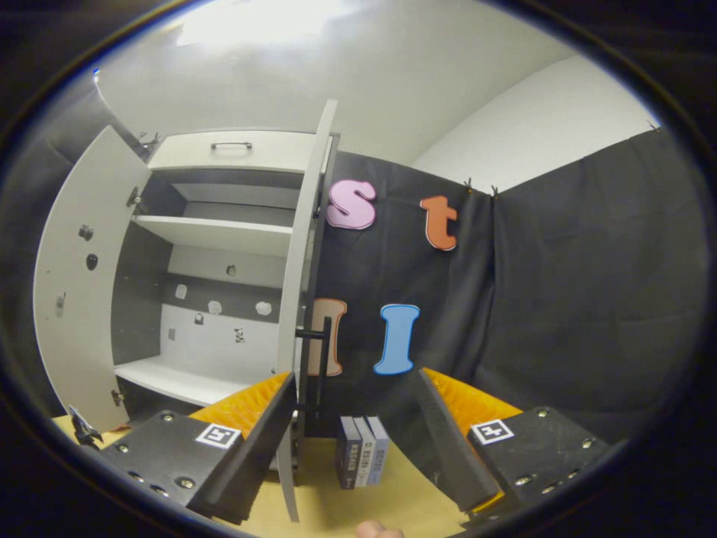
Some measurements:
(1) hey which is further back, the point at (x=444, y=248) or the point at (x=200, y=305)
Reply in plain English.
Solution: Comparing the point at (x=444, y=248) with the point at (x=200, y=305), the object at greater depth is the point at (x=444, y=248).
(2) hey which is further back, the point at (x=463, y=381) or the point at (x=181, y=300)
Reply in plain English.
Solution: Comparing the point at (x=463, y=381) with the point at (x=181, y=300), the object at greater depth is the point at (x=463, y=381).
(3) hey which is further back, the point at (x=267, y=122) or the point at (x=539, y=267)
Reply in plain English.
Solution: Comparing the point at (x=267, y=122) with the point at (x=539, y=267), the object at greater depth is the point at (x=267, y=122).
